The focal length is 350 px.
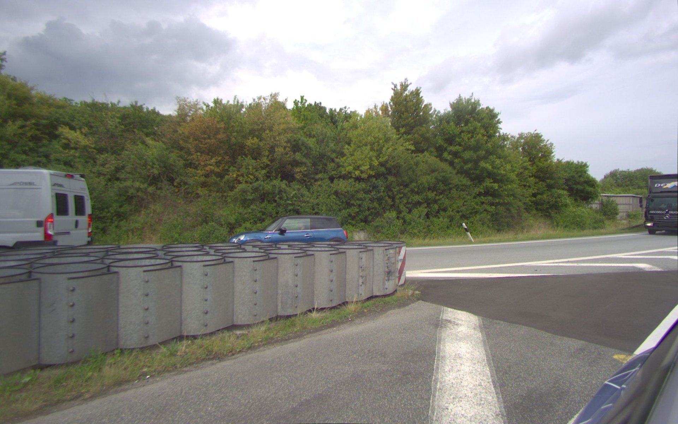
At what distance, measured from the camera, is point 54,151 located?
59.5 ft

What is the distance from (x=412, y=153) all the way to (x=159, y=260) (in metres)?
20.4

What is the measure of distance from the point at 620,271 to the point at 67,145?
24.1m

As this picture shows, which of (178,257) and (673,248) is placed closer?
(178,257)

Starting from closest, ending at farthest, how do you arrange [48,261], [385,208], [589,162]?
[48,261] → [385,208] → [589,162]

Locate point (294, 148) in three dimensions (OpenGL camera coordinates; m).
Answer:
(-2.27, 3.23, -19.82)

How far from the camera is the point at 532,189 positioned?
91.9 ft

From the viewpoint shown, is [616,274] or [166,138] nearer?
[616,274]

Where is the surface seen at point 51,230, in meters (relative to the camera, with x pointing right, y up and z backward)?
(-6.56, -0.51, -8.13)

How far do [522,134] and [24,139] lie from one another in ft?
113

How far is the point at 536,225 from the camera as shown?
2627cm

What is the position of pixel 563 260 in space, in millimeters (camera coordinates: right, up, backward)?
(6700, -1473, -10259)

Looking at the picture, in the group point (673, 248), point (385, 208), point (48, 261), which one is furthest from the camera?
point (385, 208)

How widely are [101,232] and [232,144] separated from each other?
7616mm

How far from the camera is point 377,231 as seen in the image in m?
19.7

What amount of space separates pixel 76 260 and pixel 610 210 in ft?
139

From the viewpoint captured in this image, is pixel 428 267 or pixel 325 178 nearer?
pixel 428 267

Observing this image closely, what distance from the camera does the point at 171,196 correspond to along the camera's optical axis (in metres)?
18.1

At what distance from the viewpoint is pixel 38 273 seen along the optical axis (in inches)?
127

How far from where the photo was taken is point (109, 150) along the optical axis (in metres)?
19.5

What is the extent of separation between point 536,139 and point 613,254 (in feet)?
67.5

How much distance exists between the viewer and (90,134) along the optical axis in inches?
782

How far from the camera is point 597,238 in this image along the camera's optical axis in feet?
60.4
